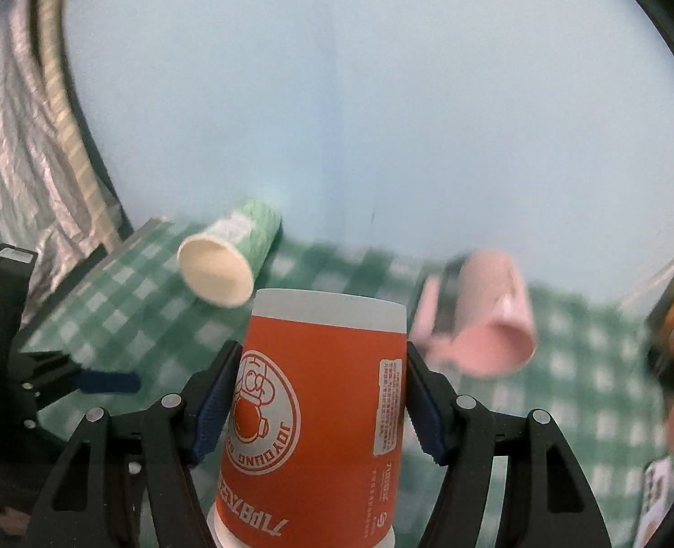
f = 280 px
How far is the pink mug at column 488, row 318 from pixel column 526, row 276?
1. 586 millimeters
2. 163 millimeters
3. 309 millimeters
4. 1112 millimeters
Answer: 2
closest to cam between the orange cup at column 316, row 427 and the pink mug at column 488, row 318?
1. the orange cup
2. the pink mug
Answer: 1
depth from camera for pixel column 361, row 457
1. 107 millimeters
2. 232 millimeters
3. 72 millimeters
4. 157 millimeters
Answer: 3
